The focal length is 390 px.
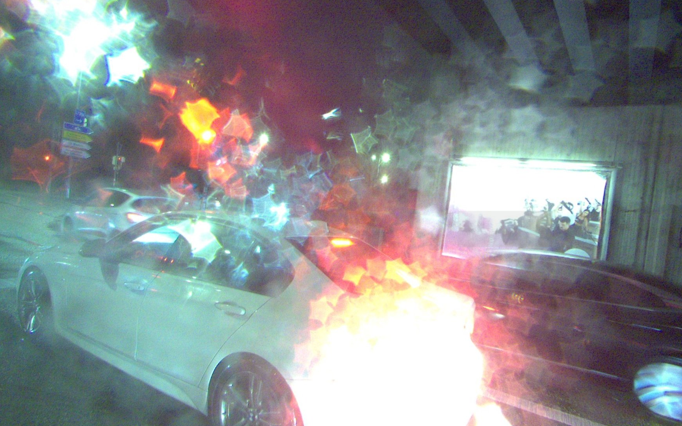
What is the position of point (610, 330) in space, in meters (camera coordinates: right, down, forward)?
(2.67, 1.12, 3.86)

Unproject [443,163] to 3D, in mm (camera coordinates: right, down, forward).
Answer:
(2942, -1364, 11133)

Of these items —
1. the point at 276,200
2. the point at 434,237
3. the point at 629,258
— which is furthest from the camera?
the point at 276,200

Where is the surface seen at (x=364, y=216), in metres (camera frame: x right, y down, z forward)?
(0.95, 0.16, 16.10)

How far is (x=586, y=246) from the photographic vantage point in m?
9.30

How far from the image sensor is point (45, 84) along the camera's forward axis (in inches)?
901

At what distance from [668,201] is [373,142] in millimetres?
29699

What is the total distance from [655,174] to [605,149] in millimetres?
1135

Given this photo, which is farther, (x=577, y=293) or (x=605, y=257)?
(x=605, y=257)

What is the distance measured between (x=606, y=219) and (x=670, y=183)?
1.44m

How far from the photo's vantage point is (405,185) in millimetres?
17582

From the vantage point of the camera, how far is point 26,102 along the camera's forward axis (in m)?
44.8

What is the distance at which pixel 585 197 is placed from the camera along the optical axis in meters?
9.37

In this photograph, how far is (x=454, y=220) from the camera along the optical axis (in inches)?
425

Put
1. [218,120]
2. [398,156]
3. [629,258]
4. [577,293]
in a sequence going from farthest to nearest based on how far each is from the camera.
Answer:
1. [218,120]
2. [398,156]
3. [629,258]
4. [577,293]

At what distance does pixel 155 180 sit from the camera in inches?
1944

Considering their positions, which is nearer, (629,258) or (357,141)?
(629,258)

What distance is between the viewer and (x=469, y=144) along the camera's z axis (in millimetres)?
10814

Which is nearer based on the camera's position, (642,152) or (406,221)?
(642,152)

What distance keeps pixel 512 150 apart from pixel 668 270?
4225 millimetres

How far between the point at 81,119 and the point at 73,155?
2256mm

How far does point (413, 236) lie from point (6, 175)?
48.4 meters

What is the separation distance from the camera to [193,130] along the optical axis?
6102 centimetres
